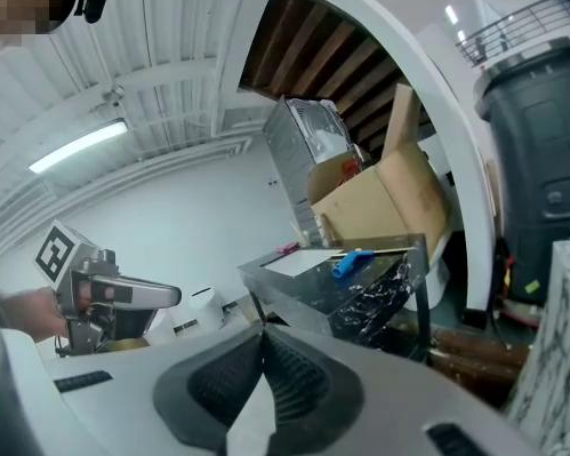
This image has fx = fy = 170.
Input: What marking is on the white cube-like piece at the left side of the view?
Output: It has a black and white square fiducial marker on it.
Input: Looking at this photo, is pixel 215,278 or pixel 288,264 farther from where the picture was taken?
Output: pixel 215,278
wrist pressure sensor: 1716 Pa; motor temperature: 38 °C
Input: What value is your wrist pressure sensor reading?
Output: My wrist pressure sensor reads 1716 Pa.
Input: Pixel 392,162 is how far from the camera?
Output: 2.0 feet
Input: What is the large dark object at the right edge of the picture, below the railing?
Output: It is a large dark plastic trash bin.
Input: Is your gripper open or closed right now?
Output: It looks closed.
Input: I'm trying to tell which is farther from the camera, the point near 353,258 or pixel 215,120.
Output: pixel 215,120
